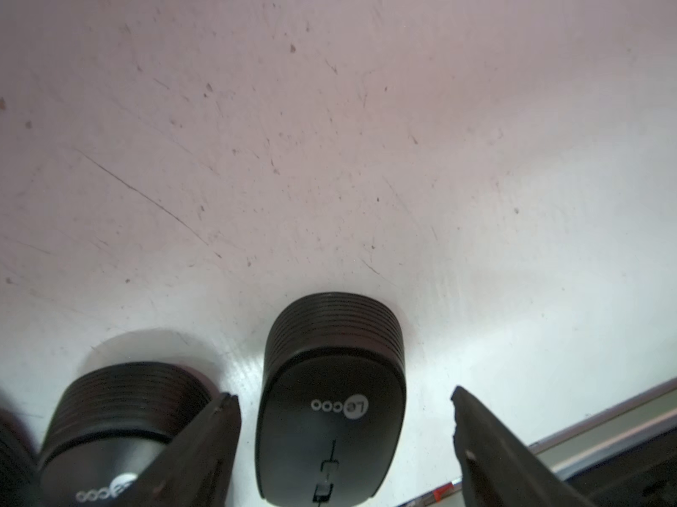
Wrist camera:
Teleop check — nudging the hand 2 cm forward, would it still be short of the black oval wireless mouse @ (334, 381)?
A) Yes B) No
B) No
